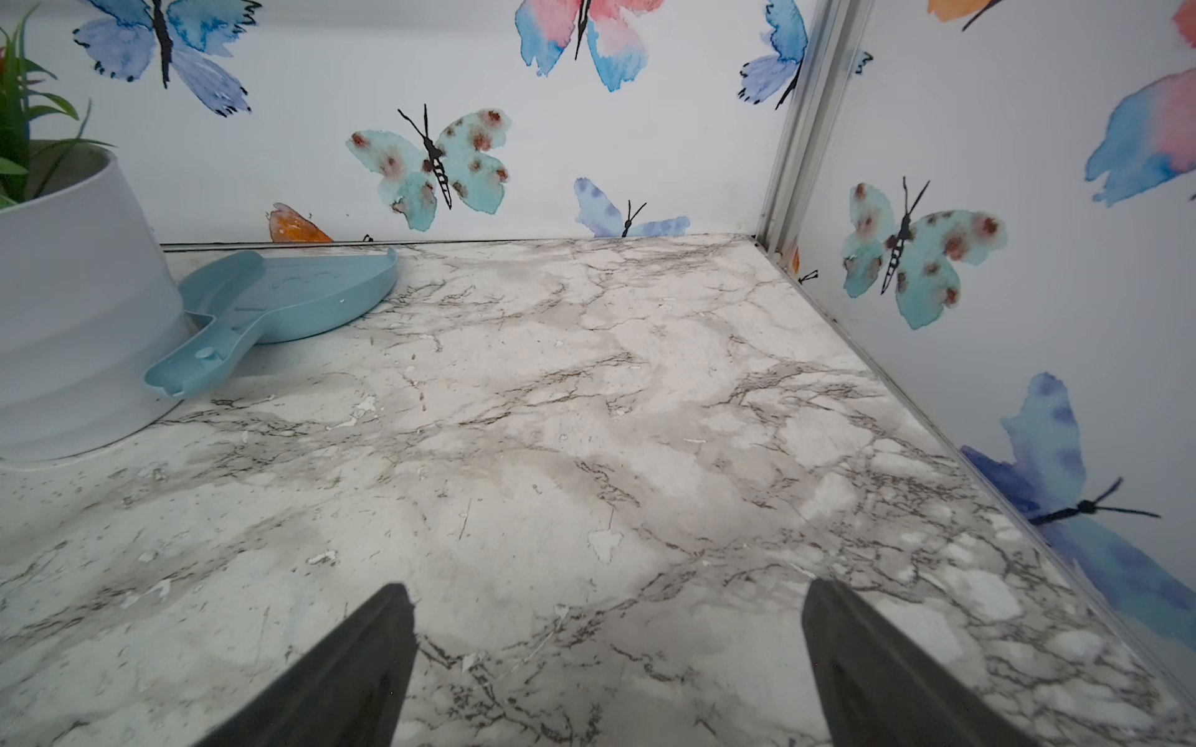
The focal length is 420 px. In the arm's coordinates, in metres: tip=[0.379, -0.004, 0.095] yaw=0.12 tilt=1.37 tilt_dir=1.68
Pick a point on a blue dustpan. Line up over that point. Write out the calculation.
Blue dustpan: at (309, 284)
Going straight down, the gripper lands at: (589, 730)
Gap right in the picture ~ -0.241 m
Gap up in the picture ~ 0.269 m
Picture right, in the arm's axes = (cos(yaw), sin(yaw)) = (cos(0.12), sin(0.12)) = (0.993, 0.120)
Picture up, in the arm's axes = (-sin(yaw), cos(yaw)) = (-0.120, 0.993)
Move = gap right * picture right + gap up * picture up = -0.241 * (0.993, 0.120) + 0.269 * (-0.120, 0.993) = (-0.272, 0.238) m
New position = tip + move = (0.379, -0.004) + (-0.272, 0.238) = (0.107, 0.234) m
Distance to move = sqrt((-0.272)**2 + 0.238**2) = 0.361 m
Lined up to begin with (within 0.02 m)? 0.361 >= 0.02, so no
